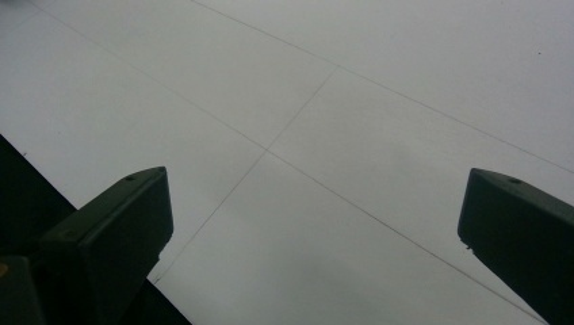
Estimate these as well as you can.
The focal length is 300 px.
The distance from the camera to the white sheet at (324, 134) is 21.1 centimeters.
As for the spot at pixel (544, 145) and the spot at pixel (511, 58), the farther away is the spot at pixel (511, 58).
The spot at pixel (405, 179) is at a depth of 19.1 centimeters.
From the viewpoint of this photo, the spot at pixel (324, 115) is 21.8 centimeters away.
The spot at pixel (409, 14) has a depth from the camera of 25.8 centimeters.
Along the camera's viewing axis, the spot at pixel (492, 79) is 21.9 centimeters out.
